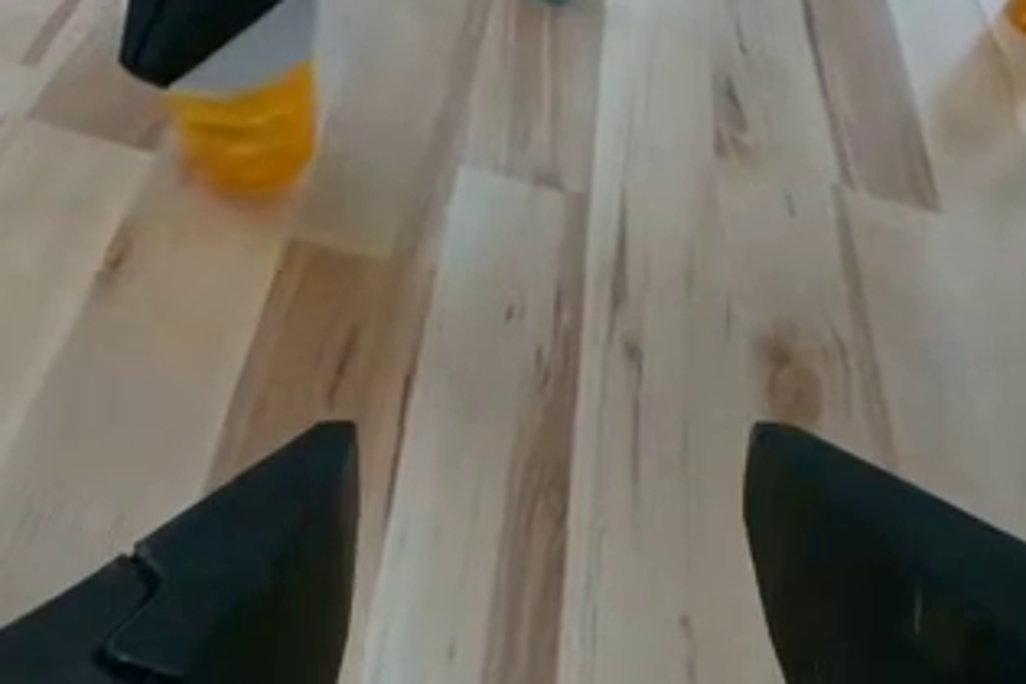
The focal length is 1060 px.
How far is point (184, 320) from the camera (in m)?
0.282
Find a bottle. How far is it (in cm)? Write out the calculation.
Location: (242, 102)
Opposite edges: (171, 91), (314, 91)
Size in pixels = 314 - 171 = 143 px
True size ~ 4.0 cm
Depth = focal length * true size / size in pixels = 1060 * 4.0 / 143 = 29.7 cm
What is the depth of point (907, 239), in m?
0.378
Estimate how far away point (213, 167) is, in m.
0.309
